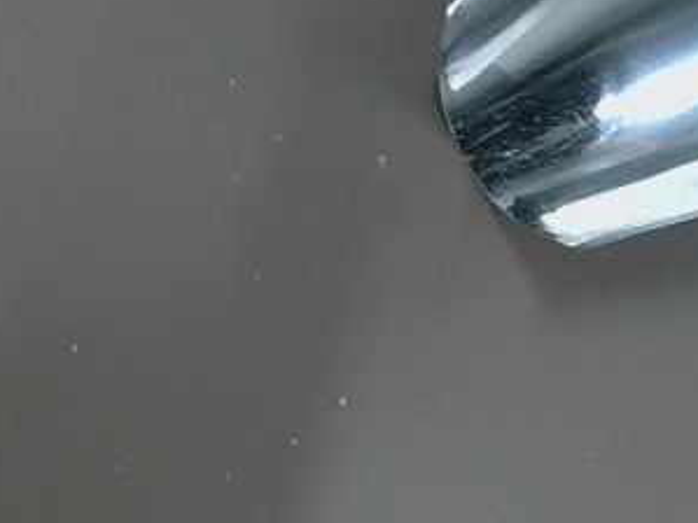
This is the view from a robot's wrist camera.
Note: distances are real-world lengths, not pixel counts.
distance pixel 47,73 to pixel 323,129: 7.3 cm
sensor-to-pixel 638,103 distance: 26.2 cm
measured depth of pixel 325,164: 28.2 cm
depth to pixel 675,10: 25.8 cm
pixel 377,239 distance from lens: 28.1 cm
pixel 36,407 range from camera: 28.9 cm
